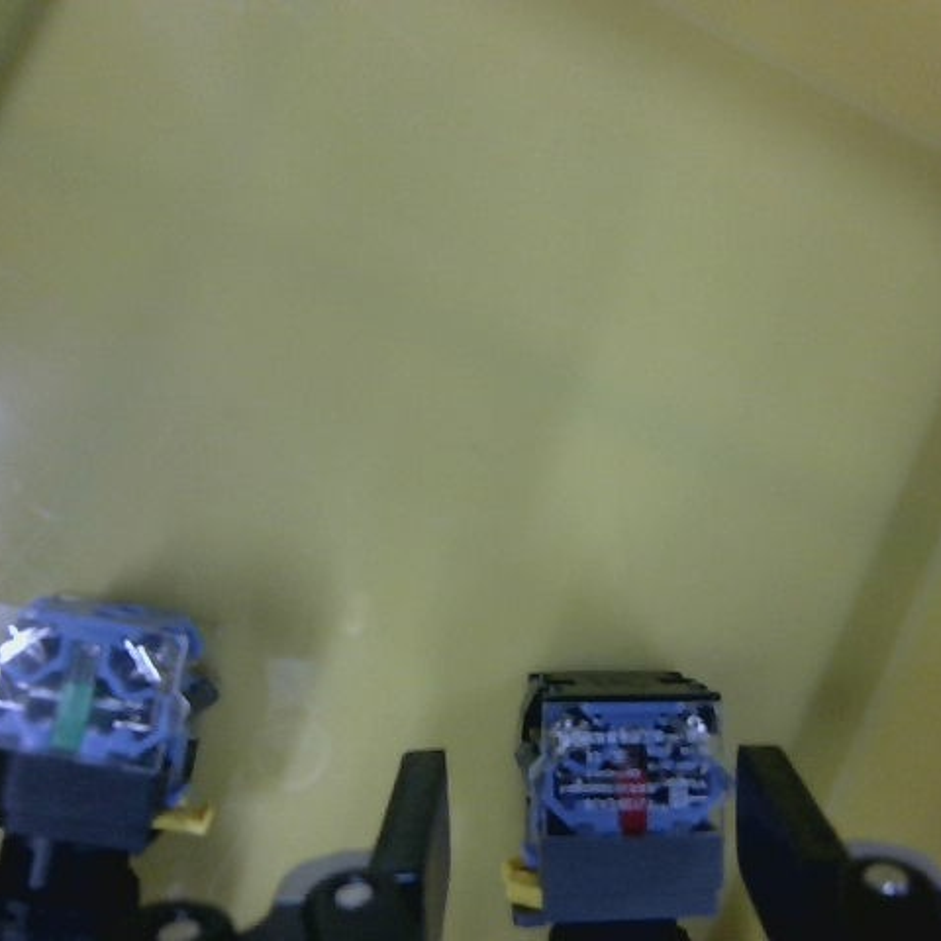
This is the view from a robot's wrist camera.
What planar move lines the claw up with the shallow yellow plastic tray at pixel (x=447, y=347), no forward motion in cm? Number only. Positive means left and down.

[2.7, -7.9]

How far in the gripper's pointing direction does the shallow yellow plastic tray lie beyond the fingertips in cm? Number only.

3.6

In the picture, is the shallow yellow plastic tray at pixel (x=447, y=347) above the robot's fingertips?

yes

